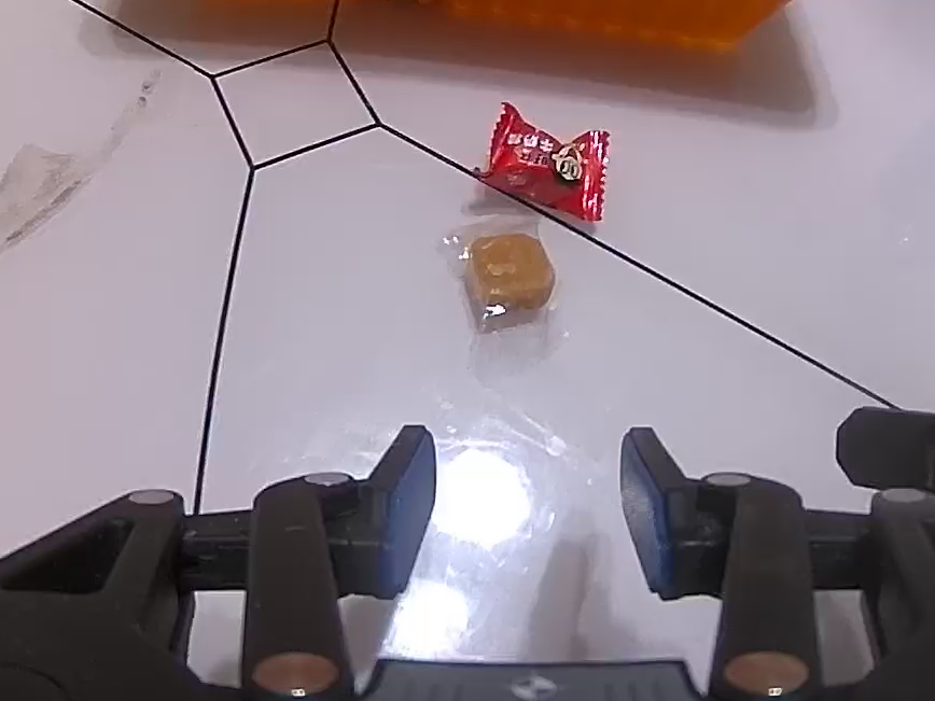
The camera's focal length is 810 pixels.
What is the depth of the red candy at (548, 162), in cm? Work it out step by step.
True size ≈ 3.7 cm
Endpoints: (491, 146), (604, 178)
Size in the image = √((604 - 491)² + (178 - 146)²) = 117 px
Distance = focal length × true size / size in the image = 810 × 3.7 / 117 = 25.6 cm
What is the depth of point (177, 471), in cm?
19.0
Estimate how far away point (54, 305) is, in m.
0.21
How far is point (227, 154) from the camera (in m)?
0.25
